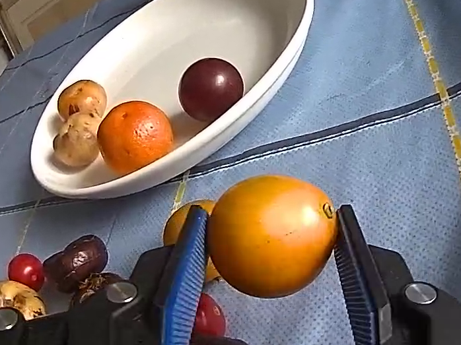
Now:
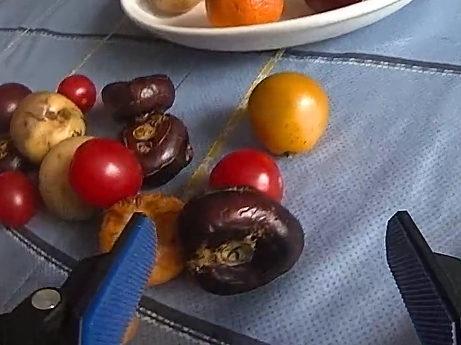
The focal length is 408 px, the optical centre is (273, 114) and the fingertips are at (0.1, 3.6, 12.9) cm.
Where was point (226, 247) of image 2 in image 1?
out of view
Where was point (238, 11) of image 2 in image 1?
[130, 155]
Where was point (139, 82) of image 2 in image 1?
[70, 250]
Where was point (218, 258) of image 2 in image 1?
out of view
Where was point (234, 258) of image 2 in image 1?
out of view
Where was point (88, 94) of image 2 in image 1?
[36, 270]
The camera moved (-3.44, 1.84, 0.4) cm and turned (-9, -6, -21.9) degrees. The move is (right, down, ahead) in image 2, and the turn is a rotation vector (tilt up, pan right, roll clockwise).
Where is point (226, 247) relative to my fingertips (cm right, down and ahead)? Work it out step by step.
Same point in image 1: out of view, so can't triangulate
Estimated depth ≈ 13.3 cm
Right of the camera ≈ -1.6 cm
Down from the camera ≈ 4.5 cm
From the fingertips = (right, down, depth) − fingertips = (-1.6, 4.5, 13.3) − (0.1, 3.6, 12.9) = (-1.7, 0.9, 0.4) cm
Between the fingers? yes
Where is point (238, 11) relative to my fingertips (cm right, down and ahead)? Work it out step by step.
Same point in image 1: (130, 155)
Lens distortion: too large to triangulate
Estimated depth ≈ 22.4 cm
Right of the camera = (x − centre x) × depth / focal length = (238 − 273) × 22.4 / 408 = -1.9 cm
Down from the camera = (y − centre y) × depth / focal length = (11 − 114) × 22.4 / 408 = -5.7 cm
From the fingertips = (right, down, depth) − fingertips = (-1.9, -5.7, 22.4) − (0.1, 3.6, 12.9) = (-2.0, -9.3, 9.5) cm
Between the fingers? no
